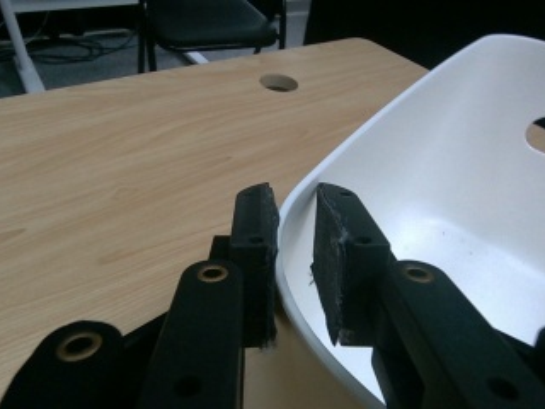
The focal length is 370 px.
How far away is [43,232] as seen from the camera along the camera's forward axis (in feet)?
0.831

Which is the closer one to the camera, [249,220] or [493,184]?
[249,220]

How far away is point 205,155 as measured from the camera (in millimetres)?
341

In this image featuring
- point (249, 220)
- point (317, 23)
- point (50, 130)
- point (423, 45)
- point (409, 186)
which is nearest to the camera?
point (249, 220)

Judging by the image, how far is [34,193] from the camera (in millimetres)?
279

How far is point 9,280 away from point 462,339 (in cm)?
25.8

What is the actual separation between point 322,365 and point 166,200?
0.794ft

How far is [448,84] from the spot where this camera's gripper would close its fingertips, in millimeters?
164

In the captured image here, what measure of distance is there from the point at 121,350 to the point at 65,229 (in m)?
0.237

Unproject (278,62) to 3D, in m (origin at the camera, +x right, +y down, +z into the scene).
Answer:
(0.008, -0.199, 0.516)

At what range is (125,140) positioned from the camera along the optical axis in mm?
342

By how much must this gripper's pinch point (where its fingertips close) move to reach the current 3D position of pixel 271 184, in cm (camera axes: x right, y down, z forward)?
(-0.7, -2.4, 21.2)

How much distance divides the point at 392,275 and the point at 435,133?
0.198 metres

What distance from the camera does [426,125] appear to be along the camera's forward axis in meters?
0.227

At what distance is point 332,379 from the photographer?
0.072 m

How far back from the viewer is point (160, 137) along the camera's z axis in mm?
352

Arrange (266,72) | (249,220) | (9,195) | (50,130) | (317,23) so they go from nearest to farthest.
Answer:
1. (249,220)
2. (9,195)
3. (50,130)
4. (266,72)
5. (317,23)

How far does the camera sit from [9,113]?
34.8 centimetres

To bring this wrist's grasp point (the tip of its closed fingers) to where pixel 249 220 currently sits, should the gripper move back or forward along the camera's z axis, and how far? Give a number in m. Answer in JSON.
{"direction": "back", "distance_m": 0.027}

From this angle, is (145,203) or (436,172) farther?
(145,203)

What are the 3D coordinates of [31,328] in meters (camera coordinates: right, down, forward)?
(-0.138, 0.071, 0.204)

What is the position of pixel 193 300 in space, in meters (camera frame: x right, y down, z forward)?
(-0.013, 0.016, 0.062)

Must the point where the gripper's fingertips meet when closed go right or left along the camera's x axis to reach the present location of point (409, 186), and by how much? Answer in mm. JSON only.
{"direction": "right", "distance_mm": 87}

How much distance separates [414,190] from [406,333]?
0.215 m

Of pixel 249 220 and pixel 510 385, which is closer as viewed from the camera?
pixel 510 385

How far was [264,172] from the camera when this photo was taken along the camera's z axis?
1.100ft

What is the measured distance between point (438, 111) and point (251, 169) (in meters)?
0.163
